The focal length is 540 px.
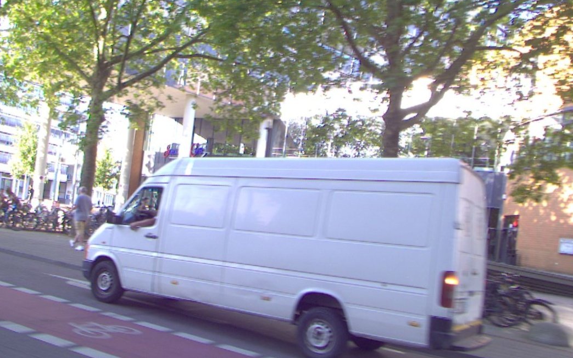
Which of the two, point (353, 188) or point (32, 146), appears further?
point (32, 146)

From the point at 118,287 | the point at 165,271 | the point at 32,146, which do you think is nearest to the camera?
the point at 165,271

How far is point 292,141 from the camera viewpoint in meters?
51.6

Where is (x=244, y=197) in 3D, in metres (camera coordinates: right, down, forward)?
(-0.60, 0.26, 7.70)

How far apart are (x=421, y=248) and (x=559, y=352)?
16.0ft

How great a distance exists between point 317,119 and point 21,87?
17.1 m

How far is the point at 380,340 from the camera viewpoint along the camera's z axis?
251 inches

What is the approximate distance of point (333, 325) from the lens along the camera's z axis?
6.67 meters

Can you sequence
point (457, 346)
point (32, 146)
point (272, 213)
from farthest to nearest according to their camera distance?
1. point (32, 146)
2. point (272, 213)
3. point (457, 346)

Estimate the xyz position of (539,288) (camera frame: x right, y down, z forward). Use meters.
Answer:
(9.89, 4.18, 21.74)

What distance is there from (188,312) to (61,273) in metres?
4.21

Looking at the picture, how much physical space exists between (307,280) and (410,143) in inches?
1415

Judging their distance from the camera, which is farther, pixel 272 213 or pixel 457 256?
pixel 272 213

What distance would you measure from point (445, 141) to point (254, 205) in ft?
45.8

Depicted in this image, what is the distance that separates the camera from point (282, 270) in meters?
7.08

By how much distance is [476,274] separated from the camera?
642cm

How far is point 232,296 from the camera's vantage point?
7.45 metres

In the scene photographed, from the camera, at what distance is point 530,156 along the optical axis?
18.9 m

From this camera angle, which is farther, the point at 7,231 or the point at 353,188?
the point at 7,231

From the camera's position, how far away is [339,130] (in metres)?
19.3

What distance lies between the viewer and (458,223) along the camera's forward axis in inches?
243

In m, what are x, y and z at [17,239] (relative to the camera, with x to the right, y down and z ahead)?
(-8.27, 1.76, 16.04)

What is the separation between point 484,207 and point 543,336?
16.2ft
